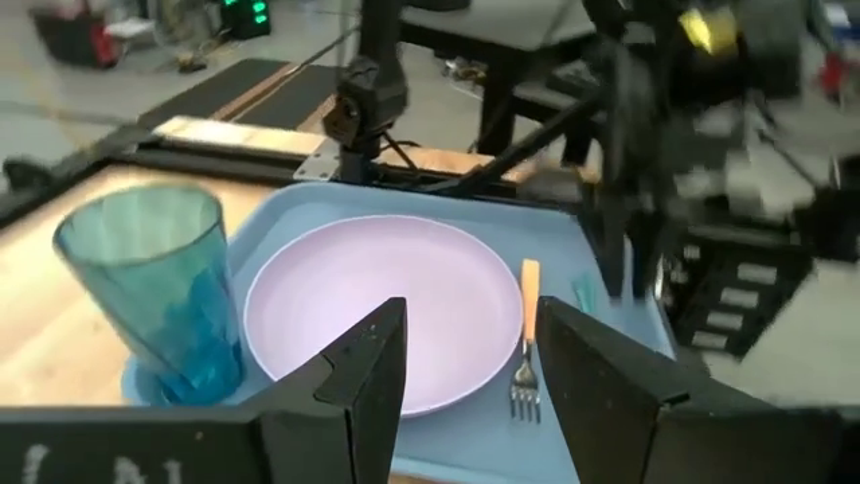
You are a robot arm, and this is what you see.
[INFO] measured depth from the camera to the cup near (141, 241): 30 centimetres.
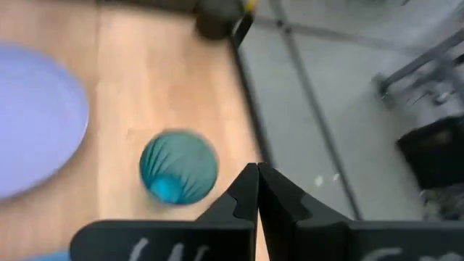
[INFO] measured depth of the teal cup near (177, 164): 26 centimetres.
